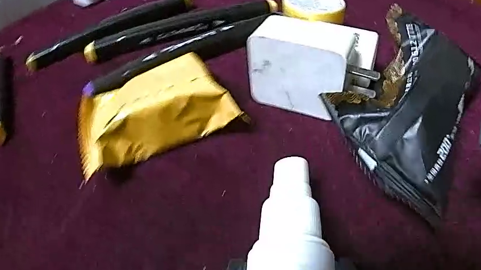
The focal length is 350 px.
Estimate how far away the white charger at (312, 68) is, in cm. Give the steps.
Real size ≈ 6.4 cm
Edge pixels: (247, 57), (375, 79)
Apparent size = √((375 − 247)² + (79 − 57)²) = 130 px
Depth = focal length × real size / apparent size = 350 × 6.4 / 130 = 17.2 cm
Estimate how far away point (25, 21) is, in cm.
26.9
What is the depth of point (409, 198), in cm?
13.5
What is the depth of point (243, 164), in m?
0.162
